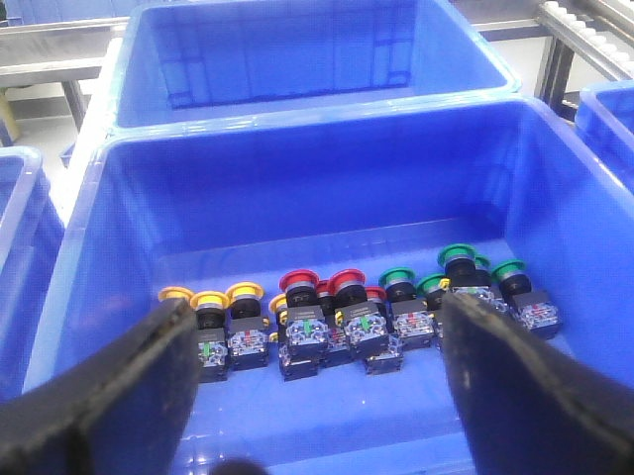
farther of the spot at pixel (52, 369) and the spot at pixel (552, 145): the spot at pixel (552, 145)
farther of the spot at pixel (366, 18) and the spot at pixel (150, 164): the spot at pixel (366, 18)
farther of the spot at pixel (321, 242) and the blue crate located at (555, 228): the spot at pixel (321, 242)
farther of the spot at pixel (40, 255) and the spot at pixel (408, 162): the spot at pixel (408, 162)
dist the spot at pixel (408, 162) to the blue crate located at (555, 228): 153 mm
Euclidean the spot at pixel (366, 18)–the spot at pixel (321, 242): 375 mm
